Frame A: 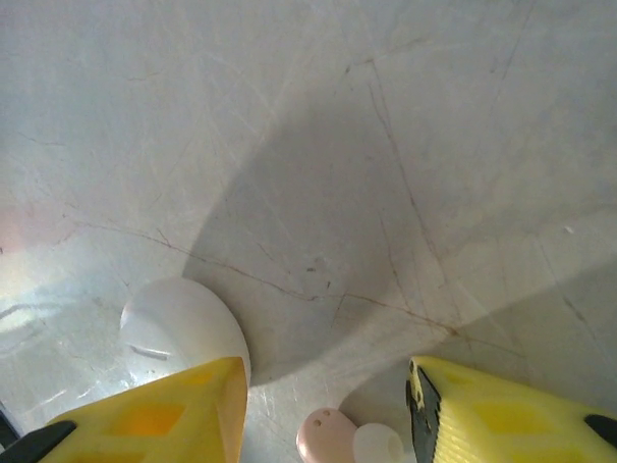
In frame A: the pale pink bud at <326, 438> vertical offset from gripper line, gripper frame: down 21 millimeters
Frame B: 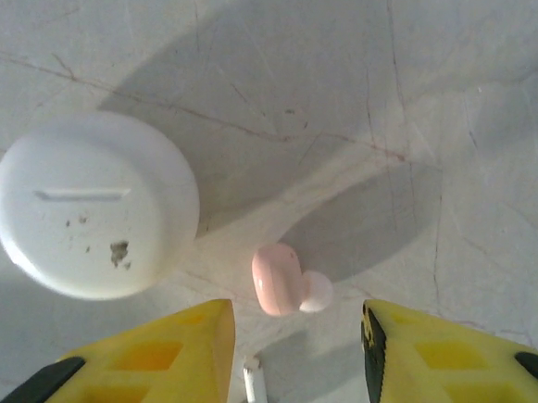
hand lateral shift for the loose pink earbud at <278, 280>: left 6 millimeters
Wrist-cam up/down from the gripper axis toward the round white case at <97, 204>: up
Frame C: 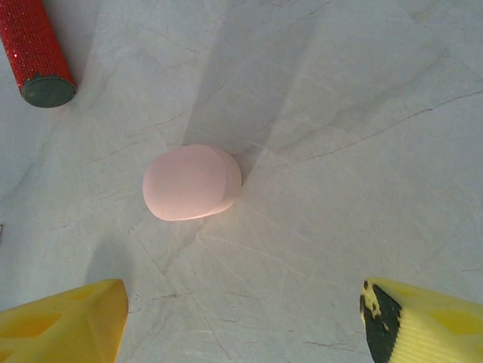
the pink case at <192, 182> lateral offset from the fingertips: left 27 millimeters
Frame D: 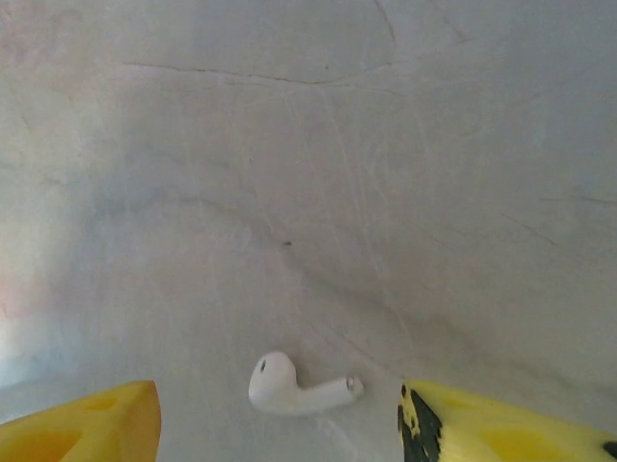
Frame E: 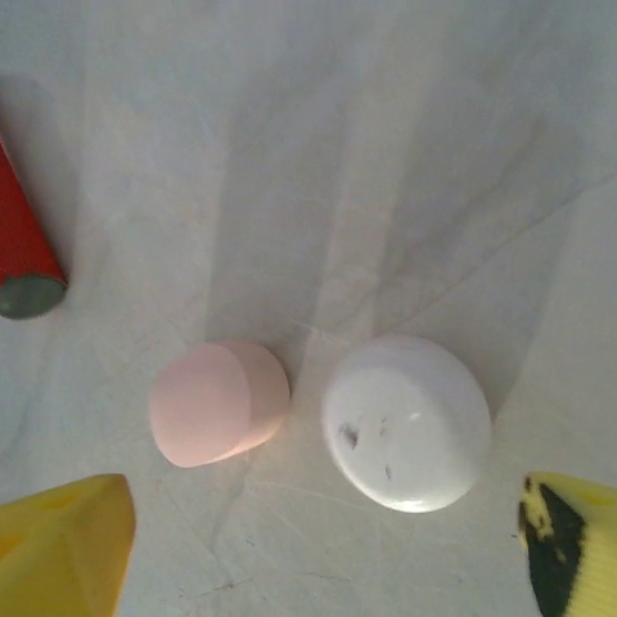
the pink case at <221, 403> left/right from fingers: left 34 millimeters
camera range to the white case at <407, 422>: 134 millimeters
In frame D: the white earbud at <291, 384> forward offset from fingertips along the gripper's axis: 27 millimeters
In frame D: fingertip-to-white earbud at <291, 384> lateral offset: right 5 millimeters
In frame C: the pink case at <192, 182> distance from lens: 163 millimeters
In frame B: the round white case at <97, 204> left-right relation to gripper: left
